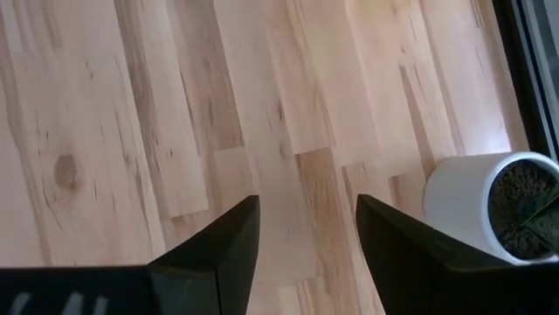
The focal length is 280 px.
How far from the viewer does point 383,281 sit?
8.8cm

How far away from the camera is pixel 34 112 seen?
0.235m

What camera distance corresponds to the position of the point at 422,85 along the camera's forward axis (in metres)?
0.304

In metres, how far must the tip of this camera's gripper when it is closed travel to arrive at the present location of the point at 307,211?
0.167

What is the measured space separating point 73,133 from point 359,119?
0.859 feet

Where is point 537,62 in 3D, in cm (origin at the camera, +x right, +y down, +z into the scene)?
(29.1, -11.1, 32.4)

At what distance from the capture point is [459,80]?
0.313 m

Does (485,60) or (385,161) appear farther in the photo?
(485,60)

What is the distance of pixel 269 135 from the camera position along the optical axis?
27.1 centimetres

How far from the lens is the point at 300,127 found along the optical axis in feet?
0.909

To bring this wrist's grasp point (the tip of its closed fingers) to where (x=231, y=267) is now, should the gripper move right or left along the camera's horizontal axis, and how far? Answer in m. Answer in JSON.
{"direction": "left", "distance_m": 0.023}

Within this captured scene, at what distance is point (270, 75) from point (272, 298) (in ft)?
0.692

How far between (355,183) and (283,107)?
0.104 metres

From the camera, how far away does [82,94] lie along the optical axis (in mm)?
243

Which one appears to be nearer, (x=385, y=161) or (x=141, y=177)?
(x=141, y=177)

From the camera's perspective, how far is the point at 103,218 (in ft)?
0.786

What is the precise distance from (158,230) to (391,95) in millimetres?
262

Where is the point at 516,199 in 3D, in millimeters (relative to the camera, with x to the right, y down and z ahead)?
(198, 34, 240)

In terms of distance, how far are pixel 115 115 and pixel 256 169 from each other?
0.132 meters

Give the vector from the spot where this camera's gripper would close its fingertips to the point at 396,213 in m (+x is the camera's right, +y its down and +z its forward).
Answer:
(0.023, -0.002, -0.023)

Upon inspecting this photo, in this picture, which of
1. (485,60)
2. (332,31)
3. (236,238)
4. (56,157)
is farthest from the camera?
(485,60)

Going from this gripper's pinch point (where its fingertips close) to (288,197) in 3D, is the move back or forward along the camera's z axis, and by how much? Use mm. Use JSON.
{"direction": "forward", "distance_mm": 162}

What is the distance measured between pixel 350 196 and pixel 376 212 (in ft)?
0.653

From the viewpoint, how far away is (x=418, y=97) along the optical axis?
0.993 feet

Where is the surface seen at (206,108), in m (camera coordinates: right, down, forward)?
(-0.073, -0.047, 0.262)

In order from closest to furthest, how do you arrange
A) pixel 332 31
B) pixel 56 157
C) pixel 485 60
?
pixel 56 157, pixel 332 31, pixel 485 60

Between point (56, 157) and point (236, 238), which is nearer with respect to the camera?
point (236, 238)
